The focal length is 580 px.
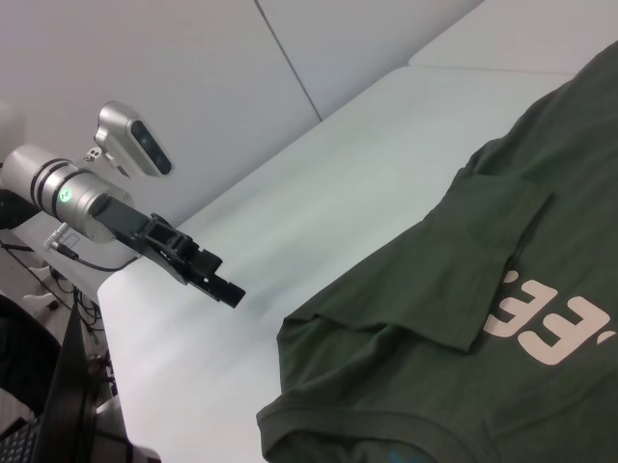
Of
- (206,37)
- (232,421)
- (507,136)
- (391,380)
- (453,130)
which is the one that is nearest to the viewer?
(391,380)

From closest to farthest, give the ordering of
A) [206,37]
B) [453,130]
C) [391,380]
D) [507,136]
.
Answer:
1. [391,380]
2. [507,136]
3. [453,130]
4. [206,37]

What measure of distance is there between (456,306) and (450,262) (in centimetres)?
4.8

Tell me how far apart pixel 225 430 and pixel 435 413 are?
0.627 ft

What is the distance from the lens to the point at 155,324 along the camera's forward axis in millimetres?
704

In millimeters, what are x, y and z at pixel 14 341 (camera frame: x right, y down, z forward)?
(-951, 341, 1872)

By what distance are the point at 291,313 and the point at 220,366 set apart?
91mm

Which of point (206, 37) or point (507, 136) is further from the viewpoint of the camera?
point (206, 37)

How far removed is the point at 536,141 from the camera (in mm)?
563

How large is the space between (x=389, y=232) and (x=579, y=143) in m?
0.191

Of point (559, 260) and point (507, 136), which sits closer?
point (559, 260)

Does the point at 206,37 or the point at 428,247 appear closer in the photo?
the point at 428,247

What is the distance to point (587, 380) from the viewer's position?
1.132ft

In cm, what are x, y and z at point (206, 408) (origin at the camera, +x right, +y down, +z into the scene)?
(-9.7, 15.5, 52.4)

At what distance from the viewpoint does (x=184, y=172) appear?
92.9 cm

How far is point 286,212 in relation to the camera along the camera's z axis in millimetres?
760

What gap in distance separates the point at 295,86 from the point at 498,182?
1.670 feet

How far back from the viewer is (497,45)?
81.9 cm

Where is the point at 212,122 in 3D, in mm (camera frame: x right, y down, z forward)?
(-161, -177, 920)

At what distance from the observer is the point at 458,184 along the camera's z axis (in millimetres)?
555

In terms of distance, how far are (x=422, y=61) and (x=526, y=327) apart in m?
0.630

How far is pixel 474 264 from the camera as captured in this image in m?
0.455

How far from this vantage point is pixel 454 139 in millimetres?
673
